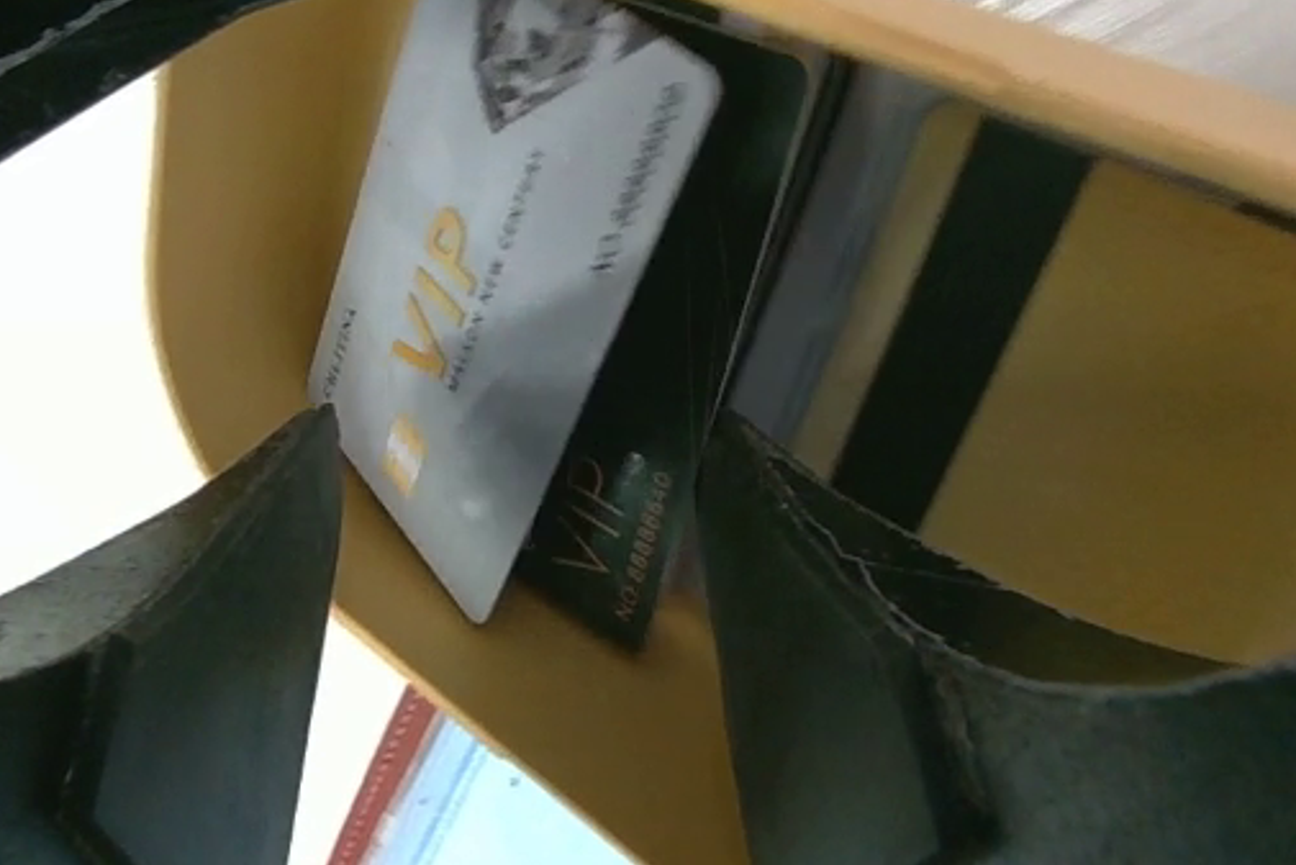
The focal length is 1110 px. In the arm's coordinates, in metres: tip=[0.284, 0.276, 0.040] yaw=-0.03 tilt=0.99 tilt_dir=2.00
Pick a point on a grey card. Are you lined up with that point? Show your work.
Grey card: at (550, 101)
Spot straight below the gripper: (525, 426)
Offset right in the image ≈ 0.009 m
Offset up in the image ≈ 0.042 m
Image right, in the arm's axes = (cos(yaw), sin(yaw)) = (cos(-0.03), sin(-0.03)) = (1.000, -0.030)
Image up, in the arm's axes = (-sin(yaw), cos(yaw)) = (0.030, 1.000)
Move = offset right · image right + offset up · image up = 0.009 · (1.000, -0.030) + 0.042 · (0.030, 1.000) = (0.010, 0.042) m
New position = tip + move = (0.284, 0.276) + (0.010, 0.042) = (0.294, 0.318) m
Distance to move = √(0.010² + 0.042²) = 0.043 m
Lined up (within 0.02 m)? 0.043 ≥ 0.02, so no
